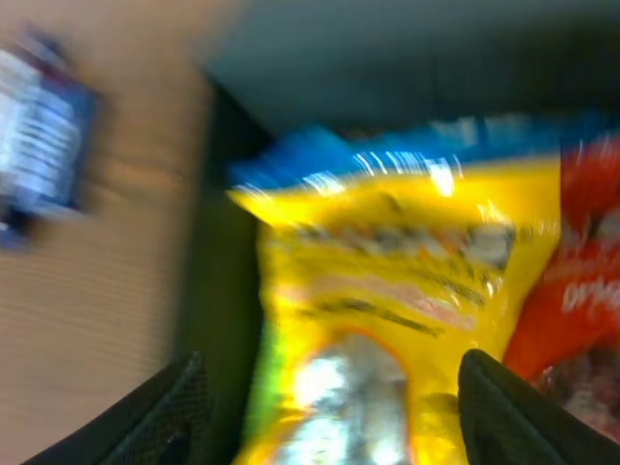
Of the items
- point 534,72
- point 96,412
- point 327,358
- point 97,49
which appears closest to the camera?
point 534,72

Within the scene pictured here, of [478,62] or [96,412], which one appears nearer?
[478,62]

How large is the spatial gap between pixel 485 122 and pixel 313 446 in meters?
0.130

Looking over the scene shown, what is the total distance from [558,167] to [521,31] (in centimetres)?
4.3

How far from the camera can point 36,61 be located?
0.276 meters

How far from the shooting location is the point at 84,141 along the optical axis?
25.4cm

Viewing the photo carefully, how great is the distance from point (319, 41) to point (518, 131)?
0.075 m

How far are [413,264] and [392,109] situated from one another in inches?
2.33

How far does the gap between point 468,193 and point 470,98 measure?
0.112ft

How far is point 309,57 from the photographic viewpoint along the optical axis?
0.140 m

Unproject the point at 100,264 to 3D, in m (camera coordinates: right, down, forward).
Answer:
(-0.124, 0.019, 0.253)

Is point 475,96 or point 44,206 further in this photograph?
point 44,206

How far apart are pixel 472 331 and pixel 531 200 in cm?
4.6

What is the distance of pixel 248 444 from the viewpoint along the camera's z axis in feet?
0.577

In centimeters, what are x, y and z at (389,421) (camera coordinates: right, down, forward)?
(2.7, 6.3, 13.9)

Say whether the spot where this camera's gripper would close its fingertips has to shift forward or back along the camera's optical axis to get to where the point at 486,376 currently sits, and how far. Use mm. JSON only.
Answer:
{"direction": "back", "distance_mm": 17}

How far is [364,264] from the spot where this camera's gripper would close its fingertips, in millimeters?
67

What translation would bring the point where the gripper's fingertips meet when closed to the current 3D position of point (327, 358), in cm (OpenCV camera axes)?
(0.3, 1.2, 5.9)

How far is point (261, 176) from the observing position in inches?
6.71

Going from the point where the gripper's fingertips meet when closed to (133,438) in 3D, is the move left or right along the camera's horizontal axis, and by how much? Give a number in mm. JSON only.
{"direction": "left", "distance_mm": 32}

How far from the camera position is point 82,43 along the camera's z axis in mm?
303

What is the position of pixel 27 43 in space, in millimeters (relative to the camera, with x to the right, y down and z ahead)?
(-214, -144, 325)

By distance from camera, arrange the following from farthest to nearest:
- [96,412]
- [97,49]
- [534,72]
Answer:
[97,49] → [96,412] → [534,72]

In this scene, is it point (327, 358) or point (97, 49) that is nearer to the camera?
point (327, 358)

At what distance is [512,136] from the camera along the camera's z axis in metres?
0.141

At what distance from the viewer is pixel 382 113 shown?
0.159 meters

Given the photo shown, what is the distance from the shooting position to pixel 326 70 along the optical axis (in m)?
0.143
